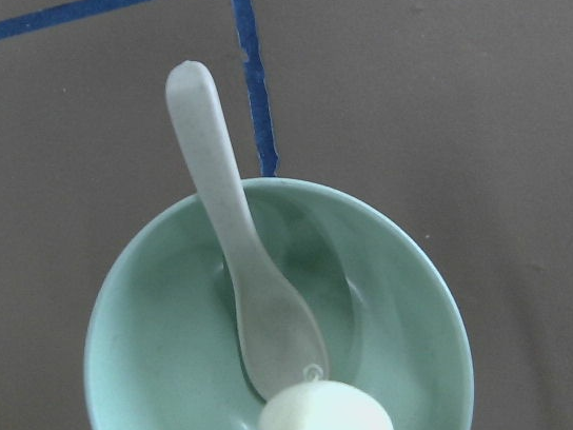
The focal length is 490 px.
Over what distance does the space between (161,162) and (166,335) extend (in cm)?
8.3

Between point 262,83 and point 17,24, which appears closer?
point 262,83

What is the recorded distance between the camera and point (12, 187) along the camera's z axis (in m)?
0.249

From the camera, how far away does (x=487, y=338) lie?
213mm

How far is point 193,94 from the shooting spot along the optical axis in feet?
0.744

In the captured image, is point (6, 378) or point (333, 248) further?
point (6, 378)

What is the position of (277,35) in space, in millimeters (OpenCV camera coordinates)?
(-4, -86, 230)

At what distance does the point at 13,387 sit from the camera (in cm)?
24.6

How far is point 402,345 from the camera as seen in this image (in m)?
0.195

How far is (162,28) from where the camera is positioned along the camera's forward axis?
238 millimetres

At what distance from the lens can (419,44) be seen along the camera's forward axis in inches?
8.65

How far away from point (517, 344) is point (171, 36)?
21.4cm

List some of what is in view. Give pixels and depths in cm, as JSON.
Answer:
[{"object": "scoop", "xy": [323, 418], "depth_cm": 14.1}]

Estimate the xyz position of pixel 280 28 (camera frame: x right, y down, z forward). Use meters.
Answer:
(-0.003, -0.089, 0.230)

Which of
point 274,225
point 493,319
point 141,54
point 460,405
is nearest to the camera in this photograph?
point 460,405

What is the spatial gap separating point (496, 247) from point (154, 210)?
0.158 m

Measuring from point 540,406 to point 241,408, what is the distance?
0.128 metres

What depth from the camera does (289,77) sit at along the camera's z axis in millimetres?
228
